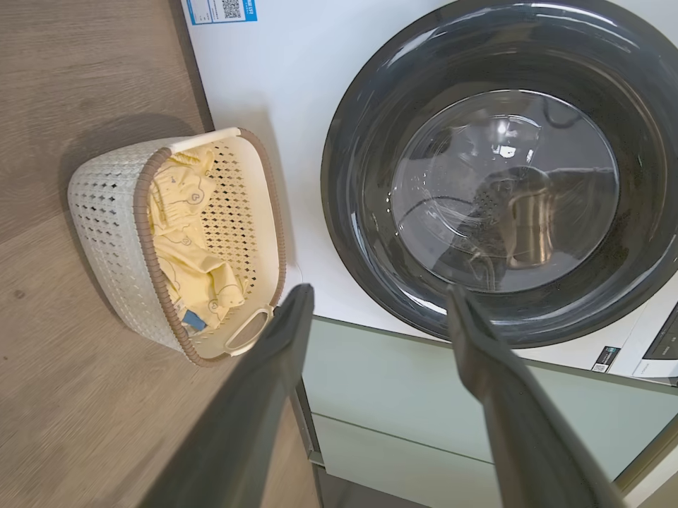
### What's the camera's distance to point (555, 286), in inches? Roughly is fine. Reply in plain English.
Measured from the camera, point (555, 286) is 19 inches away.

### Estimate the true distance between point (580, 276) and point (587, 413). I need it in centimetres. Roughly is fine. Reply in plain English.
Measured point to point, point (580, 276) and point (587, 413) are 34 centimetres apart.

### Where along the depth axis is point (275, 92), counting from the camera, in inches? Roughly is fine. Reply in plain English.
The depth of point (275, 92) is 19 inches.

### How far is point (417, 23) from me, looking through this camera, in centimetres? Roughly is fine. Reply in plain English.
The range from the camera to point (417, 23) is 35 centimetres.

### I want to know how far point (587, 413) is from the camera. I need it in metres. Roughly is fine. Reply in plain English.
From where the picture was taken, point (587, 413) is about 0.61 metres away.

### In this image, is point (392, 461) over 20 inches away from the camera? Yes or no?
yes

